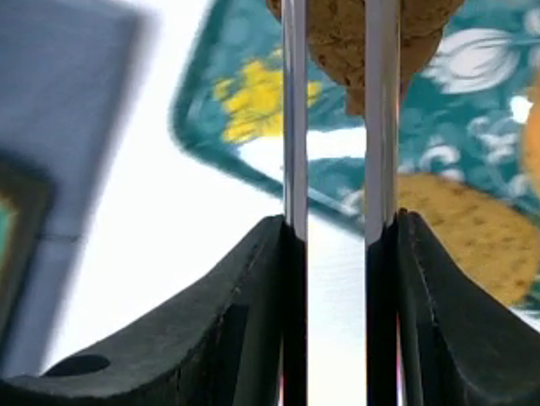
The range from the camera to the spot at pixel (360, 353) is 40 cm.
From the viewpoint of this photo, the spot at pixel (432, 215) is 36 cm away.
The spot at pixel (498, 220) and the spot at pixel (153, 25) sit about 23 cm from each other.
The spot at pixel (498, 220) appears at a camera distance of 35 cm.
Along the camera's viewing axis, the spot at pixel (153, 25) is 43 cm out.
